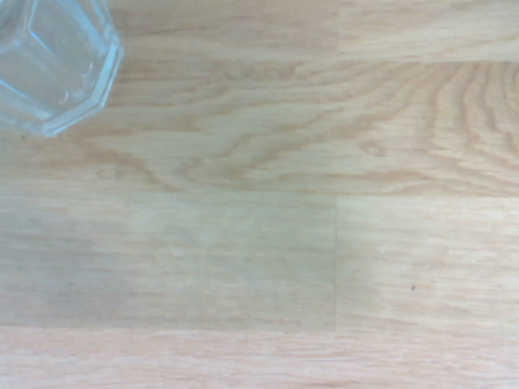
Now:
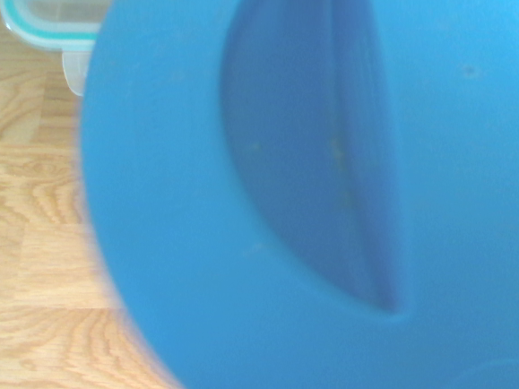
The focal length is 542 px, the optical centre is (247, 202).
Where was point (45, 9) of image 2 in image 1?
out of view
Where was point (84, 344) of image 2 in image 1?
[456, 115]
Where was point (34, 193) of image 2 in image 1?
out of view
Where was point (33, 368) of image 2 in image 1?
[381, 153]
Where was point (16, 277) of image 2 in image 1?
[337, 17]
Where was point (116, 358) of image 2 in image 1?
[508, 134]
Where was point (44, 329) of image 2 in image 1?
[390, 94]
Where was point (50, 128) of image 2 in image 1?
out of view
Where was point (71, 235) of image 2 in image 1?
out of view
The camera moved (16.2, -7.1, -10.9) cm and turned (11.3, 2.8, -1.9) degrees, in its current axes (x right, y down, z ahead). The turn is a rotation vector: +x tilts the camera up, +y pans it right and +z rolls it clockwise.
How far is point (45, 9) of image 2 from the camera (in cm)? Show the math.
Same point in image 1: out of view, so can't triangulate
Estimated depth ≈ 31.5 cm
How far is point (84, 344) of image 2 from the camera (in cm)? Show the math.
Same point in image 1: (456, 115)
Lens distortion: small
Without the rotation = (456, 115) rotated by (-11.3, -2.8, 1.9) degrees = (425, 230)
Parallax in x = 425 - 84 = 341 px
Pixels from centre = 425 - 247 = 178 px
Depth = (focal length · move right - pixels from centre · move ahead) / parallax = (542 · 16.2 - 178 · (-10.9)) / 341 = (8780.4 - (-1940.2)) / 341 = 10720.6 / 341 = 31.4 cm
